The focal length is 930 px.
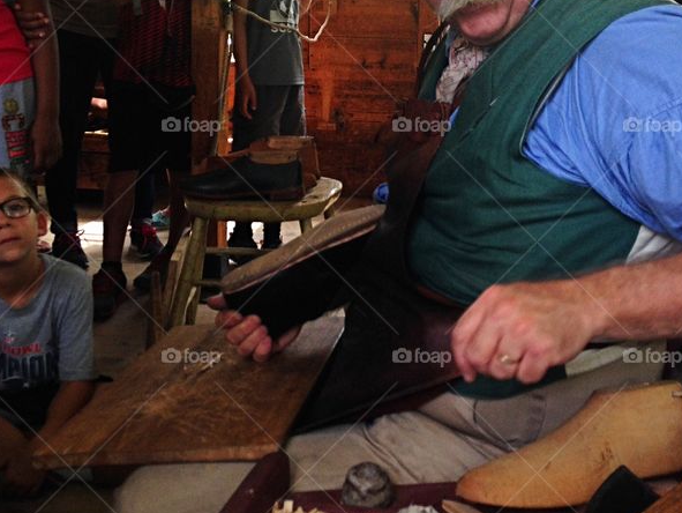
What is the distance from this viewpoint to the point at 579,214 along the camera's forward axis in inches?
56.0

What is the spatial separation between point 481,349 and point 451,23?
841mm

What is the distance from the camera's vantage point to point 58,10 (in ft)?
14.6

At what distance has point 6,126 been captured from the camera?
3.04 m

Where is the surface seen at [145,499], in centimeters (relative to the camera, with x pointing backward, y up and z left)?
(-158, -39, 32)

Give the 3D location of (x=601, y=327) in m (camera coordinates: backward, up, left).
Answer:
(-1.08, -0.08, -0.30)

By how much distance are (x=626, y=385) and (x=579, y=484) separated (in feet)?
0.80

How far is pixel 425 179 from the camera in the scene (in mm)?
1611

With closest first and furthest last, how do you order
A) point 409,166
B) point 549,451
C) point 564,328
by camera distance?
point 564,328
point 549,451
point 409,166

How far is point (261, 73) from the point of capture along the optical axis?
4.78 m

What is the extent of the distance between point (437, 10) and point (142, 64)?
266 centimetres

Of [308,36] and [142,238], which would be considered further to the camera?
[308,36]

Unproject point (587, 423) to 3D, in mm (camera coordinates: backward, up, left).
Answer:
(-1381, -247, -366)

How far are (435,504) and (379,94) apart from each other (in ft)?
19.1

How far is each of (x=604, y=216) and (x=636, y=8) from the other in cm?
32

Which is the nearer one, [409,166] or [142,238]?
[409,166]

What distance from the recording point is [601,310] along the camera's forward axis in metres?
1.09

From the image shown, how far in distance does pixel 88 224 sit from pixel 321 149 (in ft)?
6.04

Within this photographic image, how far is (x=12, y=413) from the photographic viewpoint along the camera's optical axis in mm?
2920

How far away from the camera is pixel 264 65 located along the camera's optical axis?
479 cm

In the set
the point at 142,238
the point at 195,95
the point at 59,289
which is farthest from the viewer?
the point at 142,238

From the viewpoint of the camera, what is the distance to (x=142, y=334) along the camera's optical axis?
4.17 m

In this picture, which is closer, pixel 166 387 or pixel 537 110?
pixel 537 110
